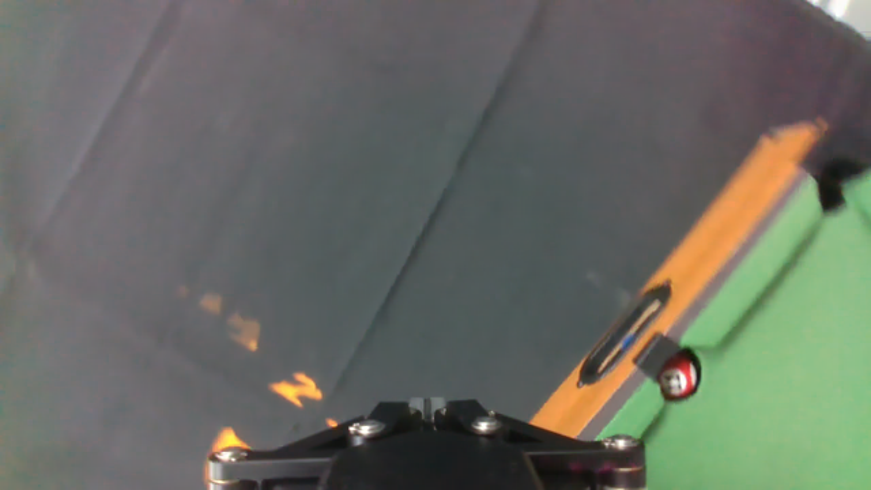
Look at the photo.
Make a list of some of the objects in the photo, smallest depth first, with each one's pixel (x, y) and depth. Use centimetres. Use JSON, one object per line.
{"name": "red billiard ball", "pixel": [678, 379], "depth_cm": 36.8}
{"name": "green mini pool table", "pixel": [779, 338], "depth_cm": 37.2}

